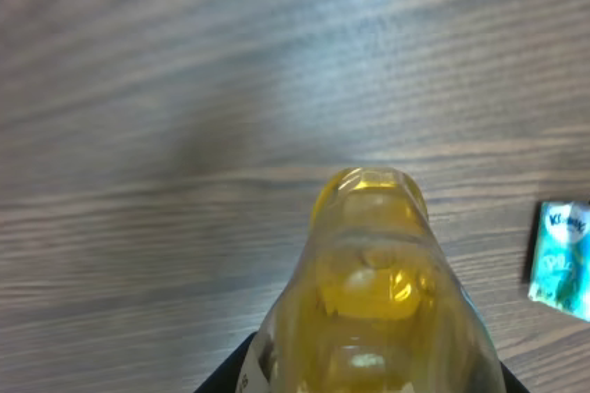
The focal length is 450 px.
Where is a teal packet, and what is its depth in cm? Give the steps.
Location: (580, 229)
Edge pixels: (563, 311), (586, 205)
Apparent size = sqrt((586 - 563)^2 + (311 - 205)^2) = 108 px
Real size ≈ 7.7 cm
Distance = focal length * real size / apparent size = 450 * 7.7 / 108 = 32.1 cm
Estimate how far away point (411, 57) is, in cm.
30.3
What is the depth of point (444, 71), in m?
0.31
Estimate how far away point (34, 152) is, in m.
0.27
